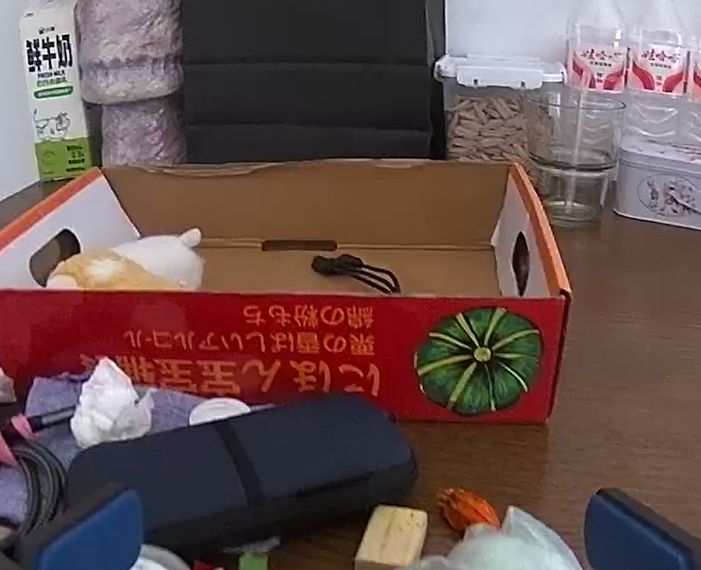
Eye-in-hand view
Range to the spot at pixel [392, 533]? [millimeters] roughly 255 mm
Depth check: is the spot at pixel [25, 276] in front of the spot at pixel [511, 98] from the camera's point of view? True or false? true
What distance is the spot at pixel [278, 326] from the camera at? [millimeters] roughly 319 mm
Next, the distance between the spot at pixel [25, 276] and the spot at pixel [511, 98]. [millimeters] roughly 437 mm
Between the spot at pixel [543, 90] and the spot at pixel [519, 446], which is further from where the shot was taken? the spot at pixel [543, 90]
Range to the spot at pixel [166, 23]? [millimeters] roughly 683 mm
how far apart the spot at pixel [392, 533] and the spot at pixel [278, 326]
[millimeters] roughly 110 mm
